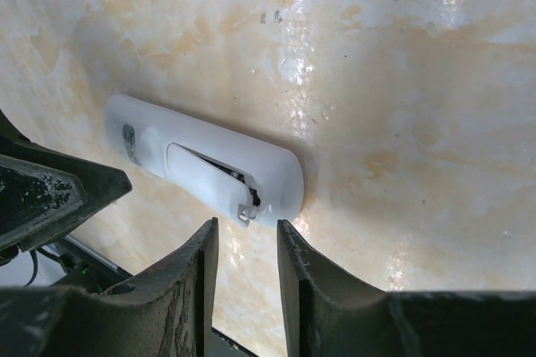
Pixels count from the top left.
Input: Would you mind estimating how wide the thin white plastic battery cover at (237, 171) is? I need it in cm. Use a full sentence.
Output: The estimated width of the thin white plastic battery cover at (237, 171) is 3.9 cm.
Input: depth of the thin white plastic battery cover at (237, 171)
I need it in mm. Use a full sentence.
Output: From the lens, the thin white plastic battery cover at (237, 171) is about 156 mm away.
